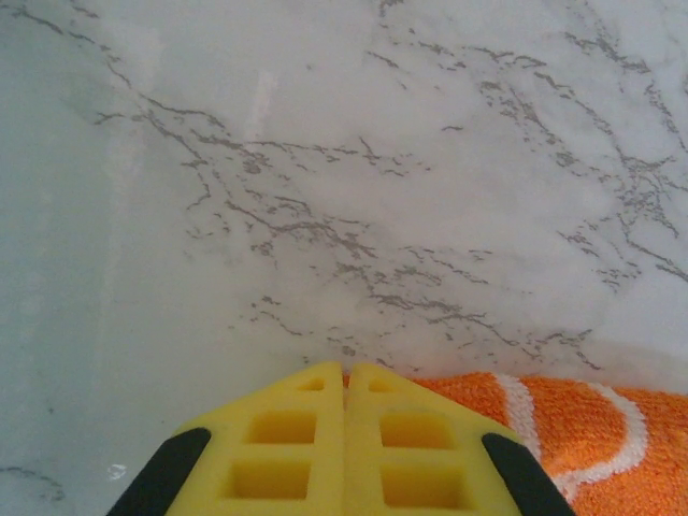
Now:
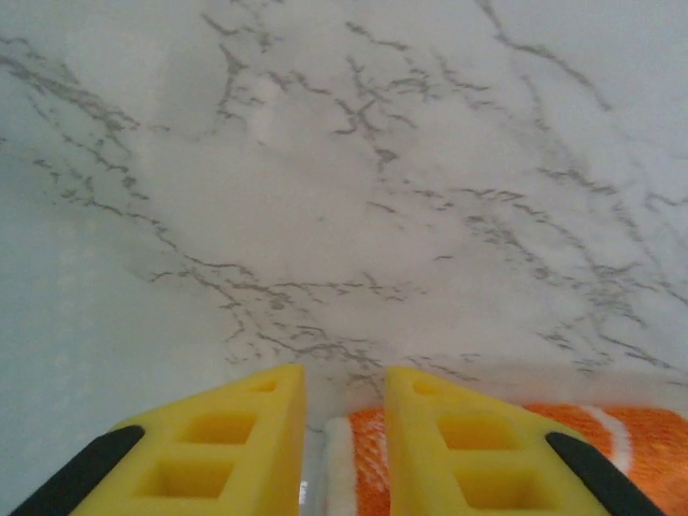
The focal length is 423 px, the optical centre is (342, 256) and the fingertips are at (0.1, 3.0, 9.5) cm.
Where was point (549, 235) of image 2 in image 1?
[574, 115]
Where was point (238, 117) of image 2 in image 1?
out of view
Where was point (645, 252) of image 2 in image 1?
[681, 145]
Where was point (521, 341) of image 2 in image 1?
[540, 240]
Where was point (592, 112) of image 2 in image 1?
out of view
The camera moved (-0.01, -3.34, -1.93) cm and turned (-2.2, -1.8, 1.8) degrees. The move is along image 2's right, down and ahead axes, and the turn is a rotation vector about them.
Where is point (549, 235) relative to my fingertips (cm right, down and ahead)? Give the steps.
In image 1: (574, 115)
Lens distortion: small
Corrected for the turn = (574, 115) rotated by (2.2, 1.8, -1.8) degrees = (590, 86)
Shift in y = 86 - 235 = -149 px
Pixels from centre = 86 - 256 = -170 px
Depth = (focal length * move down - pixels from centre * move ahead) / shift = (423 * (-3.34) - (-170) * (-1.93)) / (-149) = (-1412.82 - 328.1) / (-149) = -1740.92 / (-149) = 11.7 cm
Right of the camera = (x - centre x) * depth / focal length = (549 - 342) * 11.7 / 423 = 5.7 cm
Down from the camera = (y - centre y) * depth / focal length = (235 - 256) * 11.7 / 423 = -0.6 cm
Offset = (right, down, depth) - fingertips = (5.7, -0.6, 11.7) - (0.1, 3.0, 9.5) = (5.6, -3.6, 2.2) cm
If I closed now, would that point be between the fingertips? no
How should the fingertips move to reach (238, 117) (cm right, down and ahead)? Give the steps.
In image 1: out of view, so can't triangulate
Depth by eye ~ 9.8 cm
Right of the camera = (x - centre x) * depth / focal length = (238 - 342) * 9.8 / 423 = -2.4 cm
Down from the camera = (y - centre y) * depth / focal length = (117 - 256) * 9.8 / 423 = -3.2 cm
Offset = (right, down, depth) - fingertips = (-2.4, -3.2, 9.8) - (0.1, 3.0, 9.5) = (-2.5, -6.2, 0.3) cm
If I closed now, would that point be between the fingertips? no
